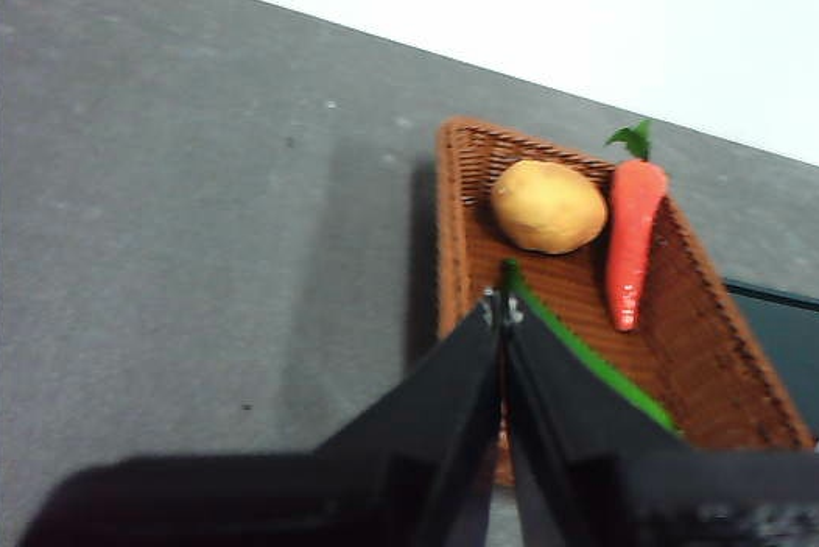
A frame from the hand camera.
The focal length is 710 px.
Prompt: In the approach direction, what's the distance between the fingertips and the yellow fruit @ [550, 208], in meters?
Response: About 0.305m.

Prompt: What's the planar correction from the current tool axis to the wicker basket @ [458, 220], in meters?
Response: Left 0.025m and down 0.098m.

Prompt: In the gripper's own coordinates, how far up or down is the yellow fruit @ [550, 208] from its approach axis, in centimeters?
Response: Down 10.9cm.

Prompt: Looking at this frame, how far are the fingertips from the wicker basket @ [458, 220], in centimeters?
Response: About 27.9cm.

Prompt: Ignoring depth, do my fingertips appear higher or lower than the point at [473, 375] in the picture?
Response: Higher.

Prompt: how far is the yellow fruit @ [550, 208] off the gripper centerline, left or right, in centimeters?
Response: Right 3.1cm.

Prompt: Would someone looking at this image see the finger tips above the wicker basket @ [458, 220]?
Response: No.

